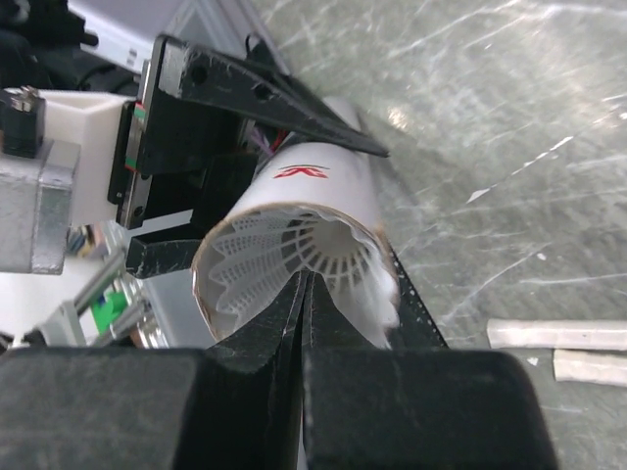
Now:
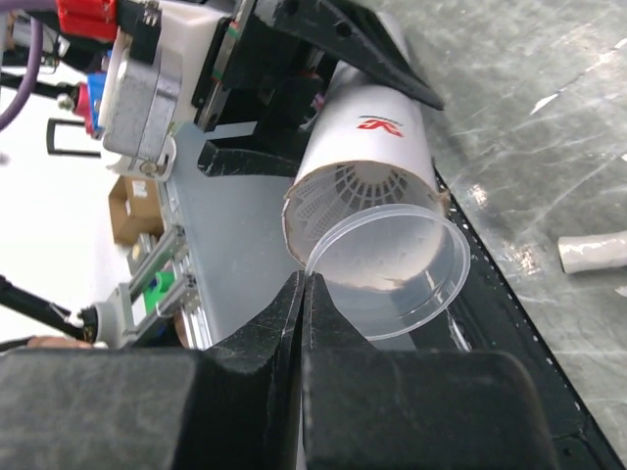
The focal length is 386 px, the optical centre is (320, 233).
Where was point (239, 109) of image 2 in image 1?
moved
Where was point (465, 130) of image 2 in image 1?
[411, 205]
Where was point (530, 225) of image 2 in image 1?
[465, 299]
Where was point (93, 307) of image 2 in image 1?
[37, 330]
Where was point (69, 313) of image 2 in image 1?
[11, 339]
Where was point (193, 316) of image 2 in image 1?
[152, 338]
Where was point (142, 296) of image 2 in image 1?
[90, 311]
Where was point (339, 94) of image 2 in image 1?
moved
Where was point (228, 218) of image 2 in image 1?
hidden
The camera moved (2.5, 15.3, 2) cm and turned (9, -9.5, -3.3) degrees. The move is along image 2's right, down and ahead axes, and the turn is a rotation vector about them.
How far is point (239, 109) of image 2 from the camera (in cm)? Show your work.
In image 1: it moved, so can't triangulate
Depth by eye ≈ 23.8 cm
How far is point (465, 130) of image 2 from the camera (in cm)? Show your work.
In image 1: (411, 205)
Lens distortion: small
Corrected for the turn = (411, 205) rotated by (-9, 9.5, 3.3) degrees = (482, 274)
Parallax in y = 274 − 130 = 144 px
Pixels from centre = 274 − 233 = 41 px
Depth = (focal length × move down − pixels from centre × move ahead) ÷ parallax = (386 × 15.3 − 41 × 2) ÷ 144 = (5905.8 − 82) ÷ 144 = 5823.8 ÷ 144 = 40.4 cm
